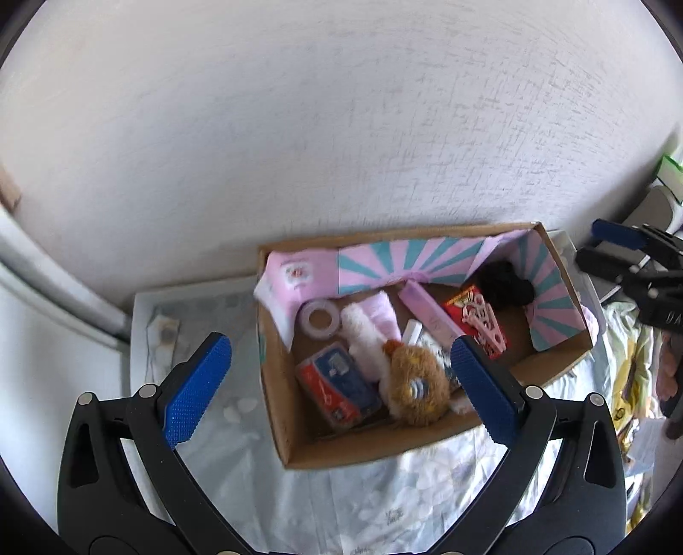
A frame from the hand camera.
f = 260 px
**Guess how far pixel (410, 145) is from the lens. A rough figure will do.**
165 mm

**Guess how far pixel (479, 385) is from the lens. A rough figure will do.**
77 mm

**Guess how far pixel (377, 465) is from the lens. A rough figure will do.**
218 mm

